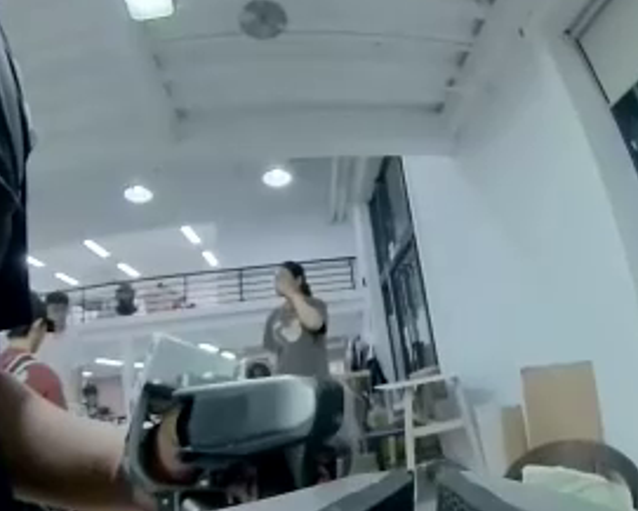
How far away from the viewer does the spot at pixel [309, 62] sit? In centimeters, please.

Around 207 centimetres

How far away from the viewer does the spot at pixel [121, 78] sit? In centimeters, please.

Around 188 centimetres

How far away from the viewer does the spot at pixel [375, 149] sit? In centimeters, please.

Around 244 centimetres

How far away from the viewer does the spot at pixel [519, 8] sit? In centimeters, please.

Around 143 centimetres

How far away from the viewer does the spot at pixel [196, 109] sit? In centimeters, please.

Around 239 centimetres

How far away from the viewer does the spot at pixel [384, 123] sit? In centimeters, please.

Around 245 centimetres

From this vantage point, how far off is the spot at pixel [123, 104]? In centimeters, please.

Around 208 centimetres

Please give distance of the spot at pixel [309, 62] from the spot at pixel [123, 104]. In centimeters, please.

Around 112 centimetres

